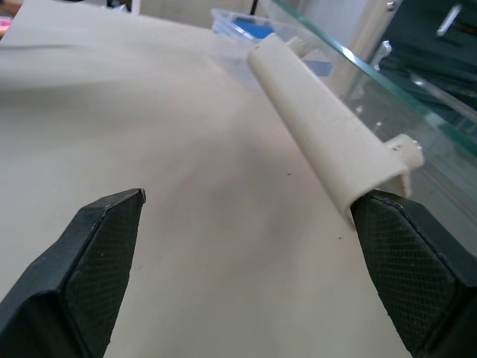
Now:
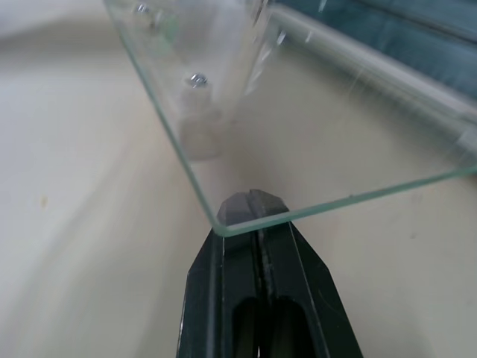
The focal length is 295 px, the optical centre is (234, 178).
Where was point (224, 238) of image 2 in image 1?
on the gripper
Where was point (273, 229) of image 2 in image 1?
on the gripper
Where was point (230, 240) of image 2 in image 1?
on the gripper
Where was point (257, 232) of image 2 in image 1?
on the gripper
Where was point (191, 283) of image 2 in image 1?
on the gripper
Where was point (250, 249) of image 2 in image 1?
on the gripper
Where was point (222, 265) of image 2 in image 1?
on the gripper
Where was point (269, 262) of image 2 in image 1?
on the gripper
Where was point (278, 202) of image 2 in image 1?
on the gripper
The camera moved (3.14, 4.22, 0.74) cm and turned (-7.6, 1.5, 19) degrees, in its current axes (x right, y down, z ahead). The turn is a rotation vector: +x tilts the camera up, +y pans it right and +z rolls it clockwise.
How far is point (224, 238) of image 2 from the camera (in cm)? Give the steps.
In image 1: it moves with the camera, so can't triangulate
Depth by eye ≈ 7.1 cm
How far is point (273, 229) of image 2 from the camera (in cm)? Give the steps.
In image 1: it moves with the camera, so can't triangulate
Depth by eye ≈ 7.1 cm
